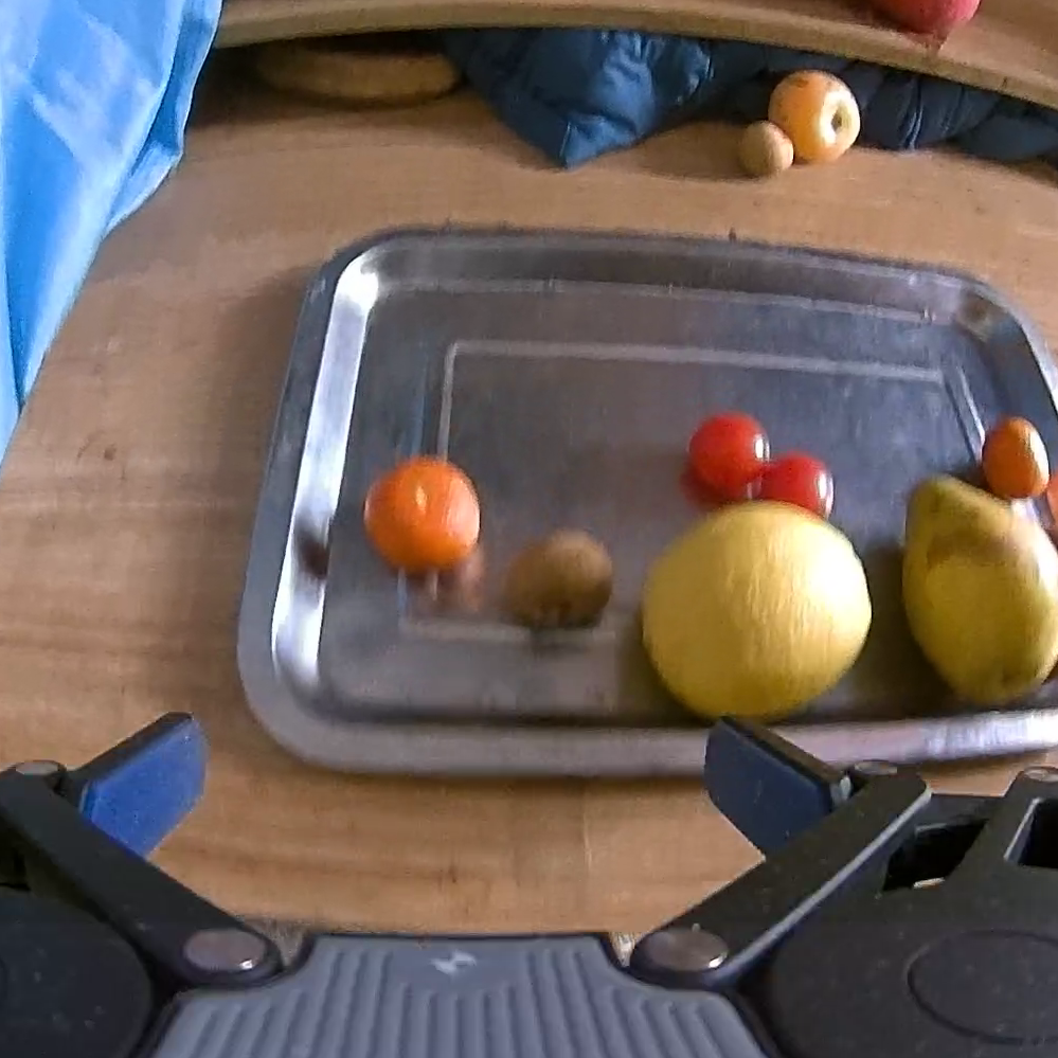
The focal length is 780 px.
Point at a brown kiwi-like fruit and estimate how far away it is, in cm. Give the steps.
Location: (556, 578)
Edges: (504, 580), (613, 580)
Size in the image = 613 - 504 = 109 px
Real size ≈ 3.0 cm
Distance from the camera = focal length · real size / size in the image = 780 · 3.0 / 109 = 21.5 cm
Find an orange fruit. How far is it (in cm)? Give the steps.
Location: (422, 512)
Edges: (422, 456), (422, 580)
Size in the image = 580 - 456 = 124 px
Real size ≈ 3.6 cm
Distance from the camera = focal length · real size / size in the image = 780 · 3.6 / 124 = 22.6 cm
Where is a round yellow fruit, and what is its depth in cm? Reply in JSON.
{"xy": [754, 607], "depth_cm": 17.5}
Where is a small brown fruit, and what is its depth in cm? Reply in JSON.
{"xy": [766, 147], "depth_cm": 30.9}
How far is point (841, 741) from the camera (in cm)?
18.8
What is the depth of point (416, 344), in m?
0.279
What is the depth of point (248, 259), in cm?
31.0
